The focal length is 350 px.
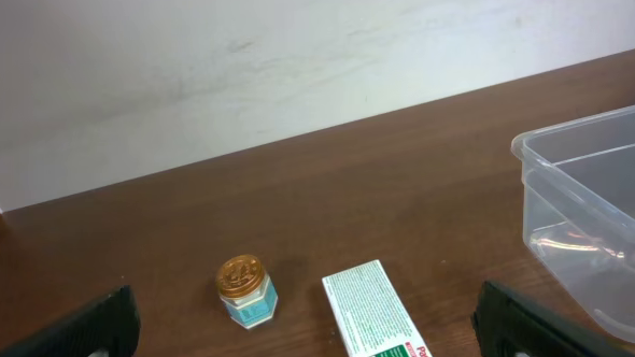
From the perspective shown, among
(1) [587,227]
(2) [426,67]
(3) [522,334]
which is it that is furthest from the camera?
(2) [426,67]

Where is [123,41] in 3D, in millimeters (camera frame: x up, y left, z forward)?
(206, 291, 513)

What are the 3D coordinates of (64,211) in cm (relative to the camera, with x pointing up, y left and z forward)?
(-5.6, 43.6, 58.5)

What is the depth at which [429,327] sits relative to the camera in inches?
10.35

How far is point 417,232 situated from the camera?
0.353 meters

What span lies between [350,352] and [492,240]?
17.8 centimetres

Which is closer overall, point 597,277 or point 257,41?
point 597,277

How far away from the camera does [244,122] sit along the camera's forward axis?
1.968 feet

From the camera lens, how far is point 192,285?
361mm

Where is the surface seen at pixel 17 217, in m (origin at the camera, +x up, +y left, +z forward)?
(-0.070, 0.537, 0.608)

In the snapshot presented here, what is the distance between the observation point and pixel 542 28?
0.580 meters

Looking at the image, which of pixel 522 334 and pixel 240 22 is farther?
pixel 240 22

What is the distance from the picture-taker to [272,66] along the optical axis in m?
0.557

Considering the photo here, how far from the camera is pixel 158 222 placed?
484mm

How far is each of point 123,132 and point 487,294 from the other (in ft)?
2.064

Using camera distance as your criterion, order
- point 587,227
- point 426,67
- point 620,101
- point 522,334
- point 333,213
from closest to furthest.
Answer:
point 522,334 < point 587,227 < point 333,213 < point 620,101 < point 426,67

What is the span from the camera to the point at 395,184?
434 mm

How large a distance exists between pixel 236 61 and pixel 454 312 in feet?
1.519

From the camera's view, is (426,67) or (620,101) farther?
(426,67)

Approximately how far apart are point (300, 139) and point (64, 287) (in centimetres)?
39.7

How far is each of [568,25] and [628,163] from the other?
1.342ft

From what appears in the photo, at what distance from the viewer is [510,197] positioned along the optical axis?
366mm

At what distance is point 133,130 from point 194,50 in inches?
6.97
